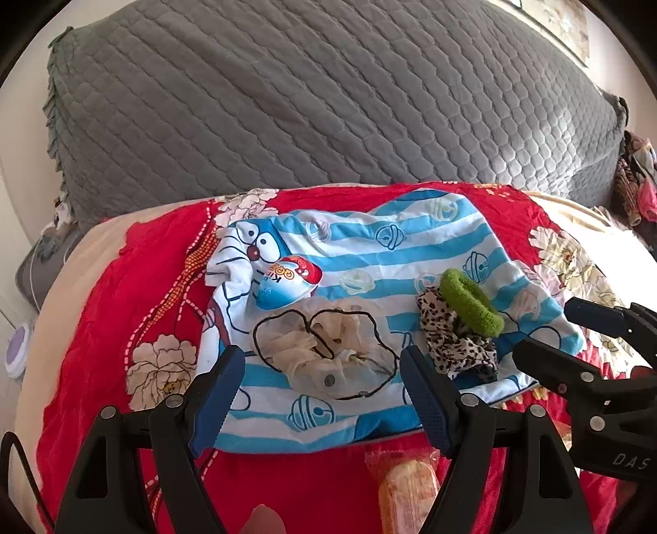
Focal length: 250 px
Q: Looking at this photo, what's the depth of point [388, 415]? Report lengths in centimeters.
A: 14.2 centimeters
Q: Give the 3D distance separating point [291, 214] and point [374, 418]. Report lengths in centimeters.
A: 23.7 centimeters
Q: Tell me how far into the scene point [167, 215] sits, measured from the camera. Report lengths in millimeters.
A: 361 millimeters
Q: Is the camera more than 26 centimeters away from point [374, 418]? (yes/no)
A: no
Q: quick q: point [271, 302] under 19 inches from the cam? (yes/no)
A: yes
